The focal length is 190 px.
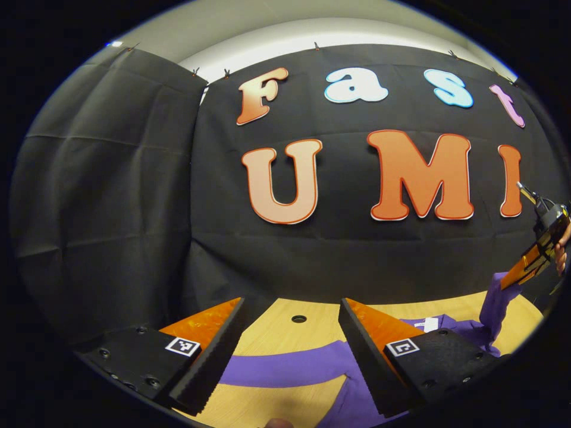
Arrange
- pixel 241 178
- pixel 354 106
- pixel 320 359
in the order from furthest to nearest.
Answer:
pixel 241 178 → pixel 354 106 → pixel 320 359

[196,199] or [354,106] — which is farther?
[196,199]

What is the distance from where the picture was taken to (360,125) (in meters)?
0.597

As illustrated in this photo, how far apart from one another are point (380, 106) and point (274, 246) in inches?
30.53

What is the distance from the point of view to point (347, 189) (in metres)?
0.628

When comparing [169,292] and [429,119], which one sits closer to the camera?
[429,119]

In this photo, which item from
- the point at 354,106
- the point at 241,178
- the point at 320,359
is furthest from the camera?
the point at 241,178

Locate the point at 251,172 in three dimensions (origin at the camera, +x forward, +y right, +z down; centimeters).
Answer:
(80.8, -14.8, -20.6)

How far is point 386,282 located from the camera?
24.06 inches

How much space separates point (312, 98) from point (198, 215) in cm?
86.6

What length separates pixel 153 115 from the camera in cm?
69.9

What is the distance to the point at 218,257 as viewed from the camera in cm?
92.3

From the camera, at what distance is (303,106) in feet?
2.327

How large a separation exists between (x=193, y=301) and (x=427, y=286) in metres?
1.169

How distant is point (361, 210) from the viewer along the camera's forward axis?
23.95 inches

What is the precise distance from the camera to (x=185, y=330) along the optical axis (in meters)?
0.085

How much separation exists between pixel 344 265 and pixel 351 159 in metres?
0.440

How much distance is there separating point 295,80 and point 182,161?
0.785 meters

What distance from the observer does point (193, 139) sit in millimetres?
1003

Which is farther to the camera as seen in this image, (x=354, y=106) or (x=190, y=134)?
(x=190, y=134)

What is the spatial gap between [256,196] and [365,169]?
1.490 feet

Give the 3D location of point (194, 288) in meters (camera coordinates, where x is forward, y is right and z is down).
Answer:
(0.914, -0.521, 0.472)

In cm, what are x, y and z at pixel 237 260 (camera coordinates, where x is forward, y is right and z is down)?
(87.0, -23.4, 25.4)
